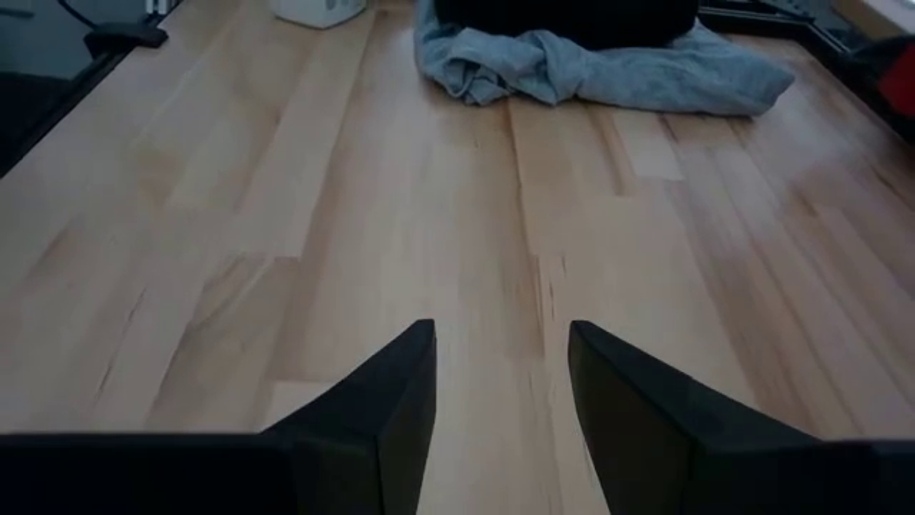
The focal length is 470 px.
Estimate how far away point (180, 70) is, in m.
0.393
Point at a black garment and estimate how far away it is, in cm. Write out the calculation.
Location: (605, 23)
Edges: (459, 25), (692, 25)
Size in pixels = 692 - 459 = 233 px
Physical size ≈ 23.0 cm
Depth = focal length * physical size / size in pixels = 470 * 23.0 / 233 = 46.4 cm
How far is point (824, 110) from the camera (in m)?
0.465
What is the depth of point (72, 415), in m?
0.202
